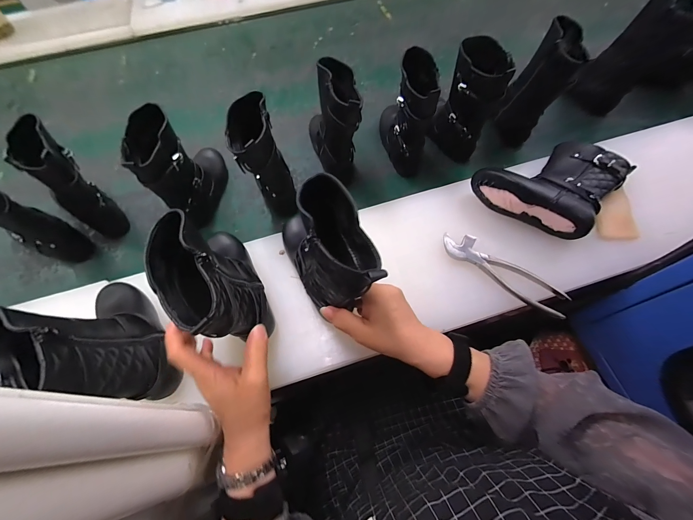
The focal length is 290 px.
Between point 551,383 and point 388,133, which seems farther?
point 388,133

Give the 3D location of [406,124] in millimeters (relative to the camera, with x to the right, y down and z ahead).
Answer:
(110, -246, 535)

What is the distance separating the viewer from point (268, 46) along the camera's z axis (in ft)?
2.916

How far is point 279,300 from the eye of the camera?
440mm

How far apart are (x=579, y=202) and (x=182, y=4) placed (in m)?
1.180

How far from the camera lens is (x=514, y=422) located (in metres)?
0.305

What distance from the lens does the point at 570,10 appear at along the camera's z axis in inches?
40.73

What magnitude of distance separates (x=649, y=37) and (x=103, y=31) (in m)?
1.370

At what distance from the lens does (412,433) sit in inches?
19.02

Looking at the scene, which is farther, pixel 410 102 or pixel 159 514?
pixel 410 102

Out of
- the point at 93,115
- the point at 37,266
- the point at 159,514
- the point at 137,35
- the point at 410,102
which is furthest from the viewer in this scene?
the point at 137,35

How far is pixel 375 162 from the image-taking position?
2.104 feet

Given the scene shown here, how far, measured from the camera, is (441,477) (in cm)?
28.4

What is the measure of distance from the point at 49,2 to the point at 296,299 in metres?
1.552

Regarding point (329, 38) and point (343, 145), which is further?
point (329, 38)

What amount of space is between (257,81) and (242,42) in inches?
9.01

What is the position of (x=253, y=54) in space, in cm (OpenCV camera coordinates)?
(-27.6, -60.9, 87.0)

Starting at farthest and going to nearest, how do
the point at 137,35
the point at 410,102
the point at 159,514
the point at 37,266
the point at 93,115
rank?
1. the point at 137,35
2. the point at 93,115
3. the point at 37,266
4. the point at 410,102
5. the point at 159,514

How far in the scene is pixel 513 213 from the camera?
1.566 feet

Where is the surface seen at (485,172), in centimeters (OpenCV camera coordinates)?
(22.7, -14.3, 47.9)

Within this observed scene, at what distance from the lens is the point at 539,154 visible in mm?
626

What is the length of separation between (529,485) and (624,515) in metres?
0.062

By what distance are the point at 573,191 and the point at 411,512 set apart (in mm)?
475
